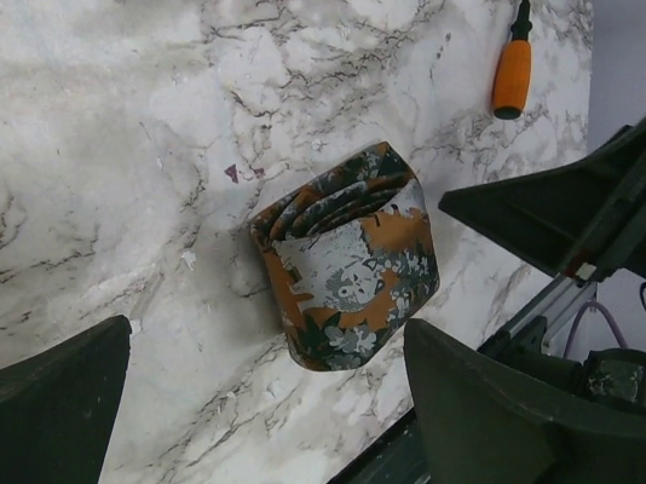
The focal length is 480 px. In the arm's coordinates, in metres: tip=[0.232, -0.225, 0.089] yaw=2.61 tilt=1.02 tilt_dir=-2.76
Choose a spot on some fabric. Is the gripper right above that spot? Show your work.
Fabric: at (346, 245)
Where the gripper would land: (144, 296)
Gap right in the picture ≈ 0.063 m
Gap up in the picture ≈ 0.022 m
Picture right, in the arm's axes = (cos(yaw), sin(yaw)) = (cos(2.61), sin(2.61)) = (-0.862, 0.507)
Picture up, in the arm's axes = (-sin(yaw), cos(yaw)) = (-0.507, -0.862)
Move = gap right × picture right + gap up × picture up = 0.063 × (-0.862, 0.507) + 0.022 × (-0.507, -0.862) = (-0.065, 0.013) m
New position = tip + move = (0.232, -0.225) + (-0.065, 0.013) = (0.167, -0.212) m
Distance to move = √((-0.065)² + 0.013²) = 0.066 m
Lined up (within 0.02 m)? 0.066 ≥ 0.02, so no
